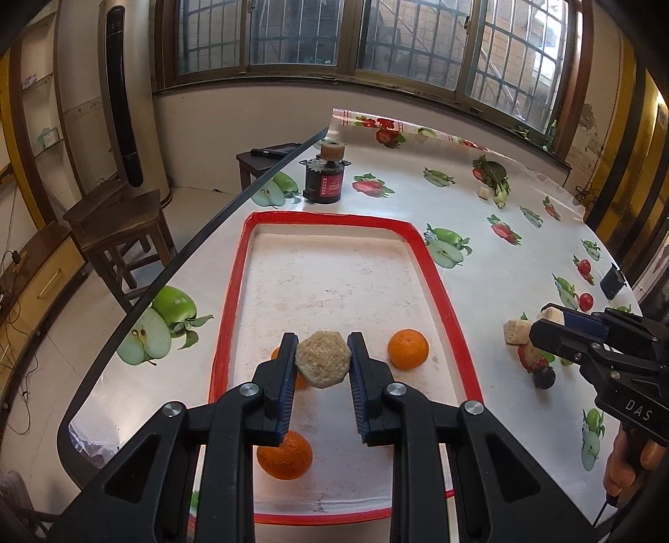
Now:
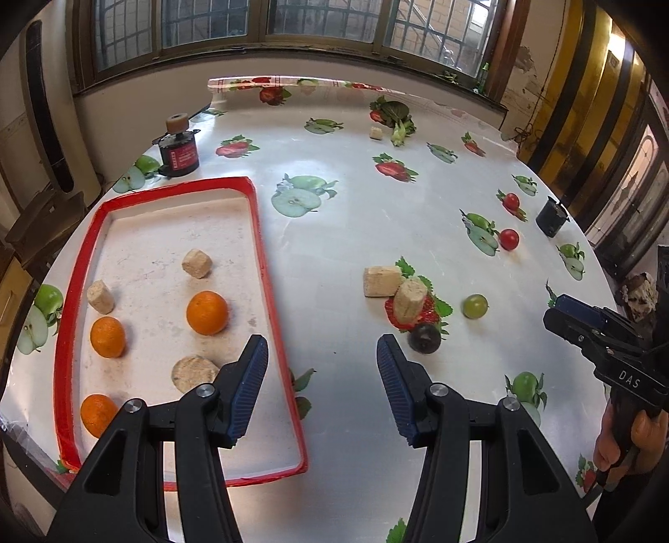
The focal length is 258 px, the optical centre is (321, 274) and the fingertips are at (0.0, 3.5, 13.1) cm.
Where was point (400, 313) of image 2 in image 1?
[531, 358]
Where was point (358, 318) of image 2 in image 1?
[502, 360]
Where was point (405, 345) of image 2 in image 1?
[531, 383]
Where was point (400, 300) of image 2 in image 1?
[532, 348]
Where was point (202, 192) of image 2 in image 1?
[366, 228]
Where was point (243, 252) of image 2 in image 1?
[415, 294]
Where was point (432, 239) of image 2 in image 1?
[538, 298]
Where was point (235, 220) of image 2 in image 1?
[400, 262]
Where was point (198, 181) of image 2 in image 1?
[364, 217]
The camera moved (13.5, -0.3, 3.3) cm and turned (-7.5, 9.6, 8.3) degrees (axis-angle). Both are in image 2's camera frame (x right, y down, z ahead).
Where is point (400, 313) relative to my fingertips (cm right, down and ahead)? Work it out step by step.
Match in image 1: (531, 358)
Lens distortion: too large to triangulate
Depth by eye ≈ 21.7 cm
Right of the camera ≈ 6.9 cm
Down from the camera ≈ 3.5 cm
Offset = (right, down, depth) - fingertips = (6.9, 3.5, 21.7) - (0.0, 3.5, 13.1) = (6.9, 0.0, 8.6) cm
Between the fingers? no
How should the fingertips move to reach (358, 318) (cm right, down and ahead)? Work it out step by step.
Match in image 1: (502, 360)
Lens distortion: too large to triangulate
Depth by eye ≈ 22.4 cm
Right of the camera = (x - centre x) * depth / focal length = (358 - 321) * 22.4 / 258 = 3.2 cm
Down from the camera = (y - centre y) * depth / focal length = (318 - 274) * 22.4 / 258 = 3.8 cm
Offset = (right, down, depth) - fingertips = (3.2, 3.8, 22.4) - (0.0, 3.5, 13.1) = (3.2, 0.3, 9.3) cm
Between the fingers? no
